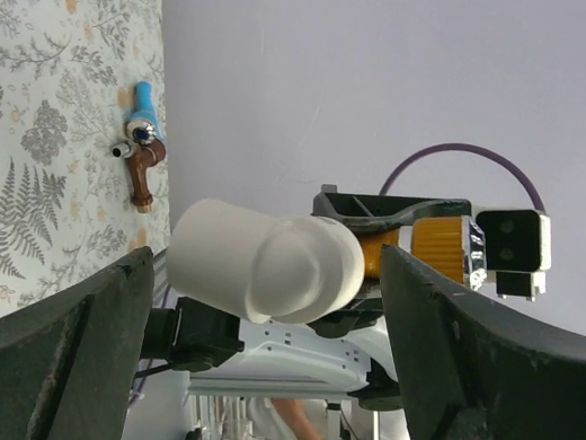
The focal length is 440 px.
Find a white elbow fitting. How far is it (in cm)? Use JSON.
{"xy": [271, 263], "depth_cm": 13.2}
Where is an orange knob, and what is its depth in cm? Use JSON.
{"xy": [440, 249], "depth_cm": 19.8}
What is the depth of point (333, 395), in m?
0.860
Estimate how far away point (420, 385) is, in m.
0.108
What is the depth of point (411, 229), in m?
0.212
